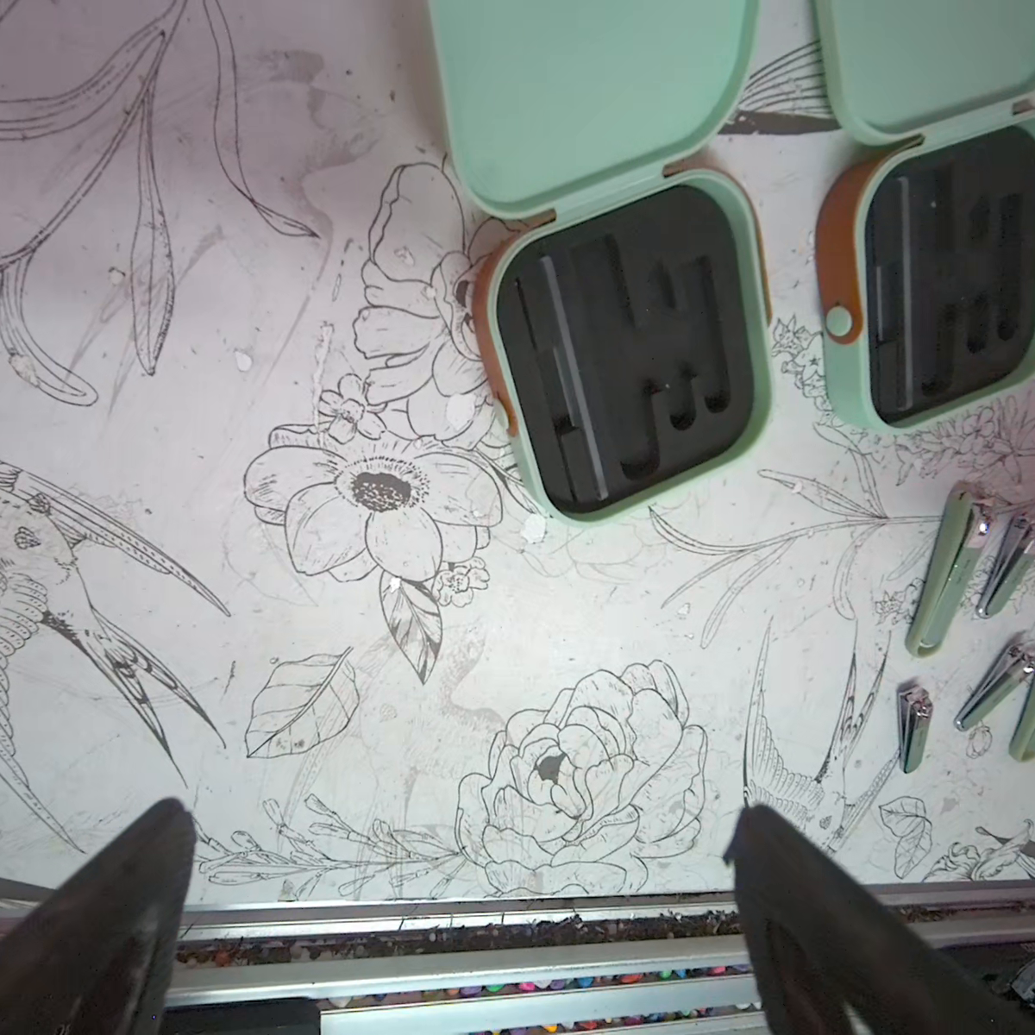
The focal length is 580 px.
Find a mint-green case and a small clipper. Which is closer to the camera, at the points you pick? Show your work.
Mint-green case: at (590, 91), depth ≈ 18.2 cm
Small clipper: at (963, 530), depth ≈ 30.1 cm
Compare the depths: 18.2 < 30.1
Closer to the camera: mint-green case
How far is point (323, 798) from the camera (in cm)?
25.6
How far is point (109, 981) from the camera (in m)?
0.079
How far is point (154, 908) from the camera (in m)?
0.084
